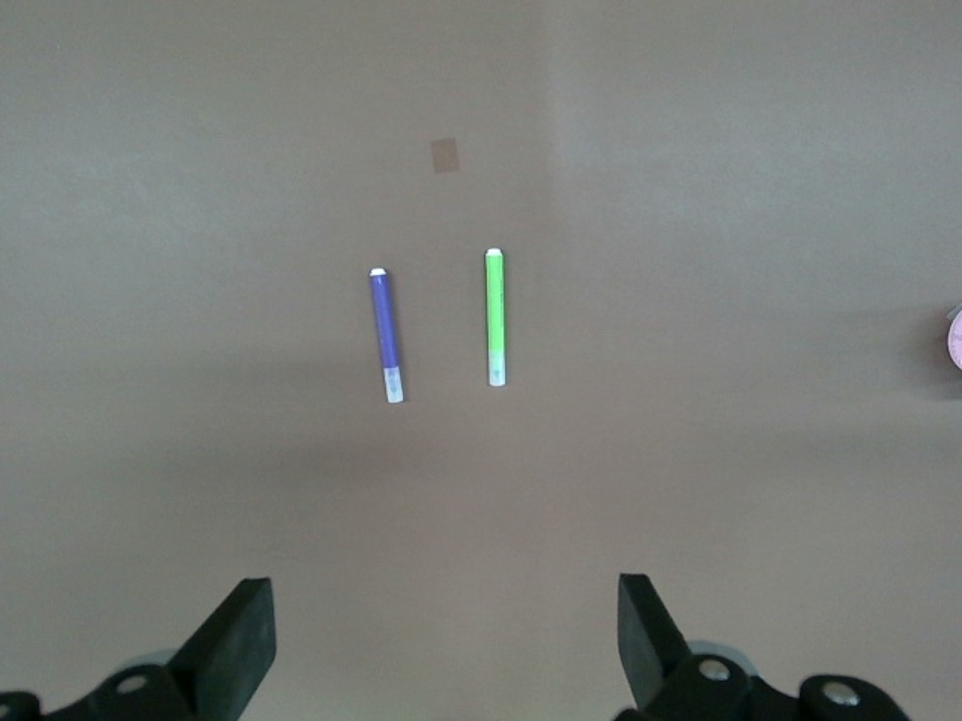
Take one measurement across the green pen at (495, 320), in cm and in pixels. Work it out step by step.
Physical size: about 13.2 cm
Endpoints: (494, 248), (497, 385)
Apparent size = sqrt((497 - 494)^2 + (385 - 248)^2) = 137 px
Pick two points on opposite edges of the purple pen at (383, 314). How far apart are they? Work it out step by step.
Physical size: about 13.4 cm
Endpoints: (377, 267), (396, 401)
Apparent size = sqrt((396 - 377)^2 + (401 - 267)^2) = 135 px
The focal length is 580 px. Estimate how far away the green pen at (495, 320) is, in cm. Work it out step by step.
Distance = focal length * physical size / apparent size = 580 * 13.2 / 137 = 55.9 cm
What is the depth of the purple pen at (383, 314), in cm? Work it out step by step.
Distance = focal length * physical size / apparent size = 580 * 13.4 / 135 = 57.6 cm
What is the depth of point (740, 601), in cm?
61.8
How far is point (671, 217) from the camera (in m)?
0.546
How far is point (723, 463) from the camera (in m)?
0.590
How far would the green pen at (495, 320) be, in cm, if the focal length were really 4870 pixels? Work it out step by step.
Distance = focal length * physical size / apparent size = 4870 * 13.2 / 137 = 469.2 cm
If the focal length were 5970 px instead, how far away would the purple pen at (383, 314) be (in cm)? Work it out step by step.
Distance = focal length * physical size / apparent size = 5970 * 13.4 / 135 = 592.6 cm
